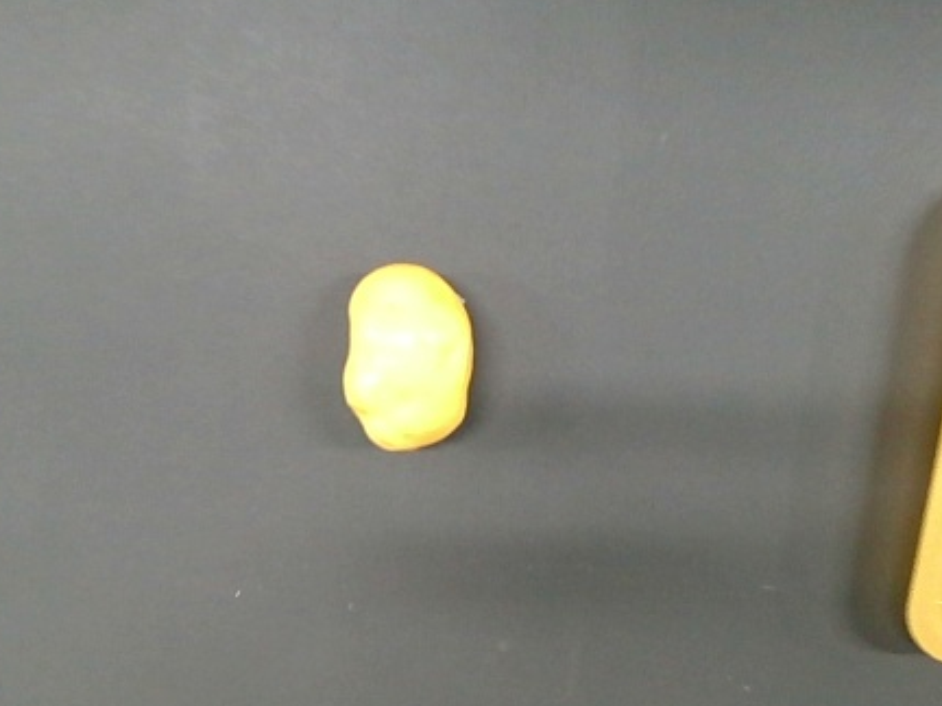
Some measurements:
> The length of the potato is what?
Approx. 9.3 centimetres
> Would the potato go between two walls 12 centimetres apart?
Yes
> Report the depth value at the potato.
Approx. 41.4 centimetres
